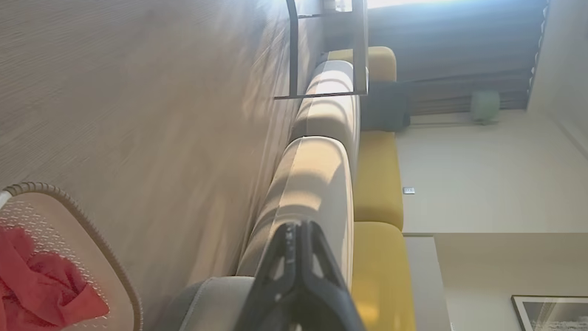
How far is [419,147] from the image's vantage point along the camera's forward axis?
11.952ft

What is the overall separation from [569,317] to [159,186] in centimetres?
286.2

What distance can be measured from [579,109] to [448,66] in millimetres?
1350

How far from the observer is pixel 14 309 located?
1.387 feet

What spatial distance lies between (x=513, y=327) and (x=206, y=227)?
7.834ft

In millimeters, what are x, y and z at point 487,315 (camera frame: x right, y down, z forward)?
(1382, 1076, 2456)

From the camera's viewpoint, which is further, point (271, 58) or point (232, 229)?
point (271, 58)

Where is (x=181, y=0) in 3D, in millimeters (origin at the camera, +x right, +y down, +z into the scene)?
(-303, -444, 994)

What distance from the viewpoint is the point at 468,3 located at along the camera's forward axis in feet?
11.568

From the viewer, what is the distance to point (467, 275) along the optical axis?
9.072 ft

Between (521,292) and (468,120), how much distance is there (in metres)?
2.056

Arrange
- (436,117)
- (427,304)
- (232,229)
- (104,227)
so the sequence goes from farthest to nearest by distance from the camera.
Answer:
1. (436,117)
2. (427,304)
3. (232,229)
4. (104,227)

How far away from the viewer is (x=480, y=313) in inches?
97.77

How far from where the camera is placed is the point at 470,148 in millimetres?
3539

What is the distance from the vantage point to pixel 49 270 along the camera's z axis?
45.7 cm

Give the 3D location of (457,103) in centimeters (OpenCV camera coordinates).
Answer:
(180.1, -69.4, 393.5)

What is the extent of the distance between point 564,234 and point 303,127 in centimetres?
211.8

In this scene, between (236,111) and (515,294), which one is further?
(515,294)

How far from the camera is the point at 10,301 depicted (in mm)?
422

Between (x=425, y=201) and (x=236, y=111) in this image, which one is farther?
(x=425, y=201)

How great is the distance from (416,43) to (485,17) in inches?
27.03

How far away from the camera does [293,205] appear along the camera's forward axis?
1.419 m

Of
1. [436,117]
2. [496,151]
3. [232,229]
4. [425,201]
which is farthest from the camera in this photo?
[436,117]
